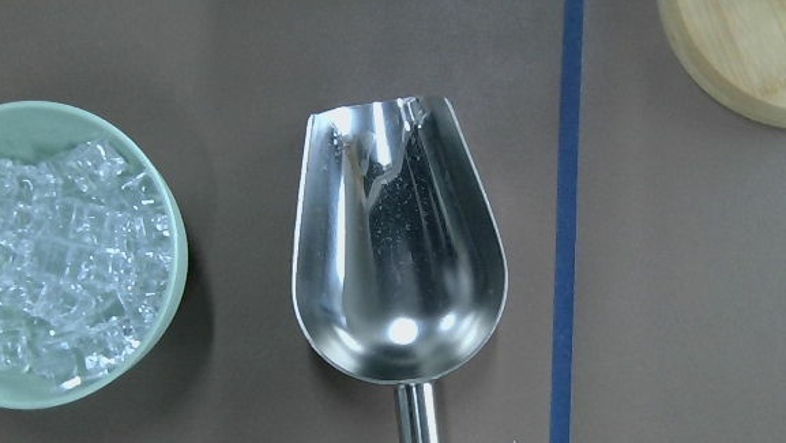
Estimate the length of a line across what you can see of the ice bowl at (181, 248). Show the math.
True span: about 12.6 cm
Edges: (83, 111), (83, 397)
Span in pixels = 397 - 111 = 286 px
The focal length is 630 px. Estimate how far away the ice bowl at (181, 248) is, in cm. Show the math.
Distance from the camera = focal length * true span / span in pixels = 630 * 12.6 / 286 = 27.8 cm
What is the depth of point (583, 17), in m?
0.32
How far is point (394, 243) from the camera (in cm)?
29.7
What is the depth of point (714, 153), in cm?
31.9
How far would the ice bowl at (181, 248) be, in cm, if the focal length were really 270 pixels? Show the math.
Distance from the camera = focal length * true span / span in pixels = 270 * 12.6 / 286 = 11.9 cm
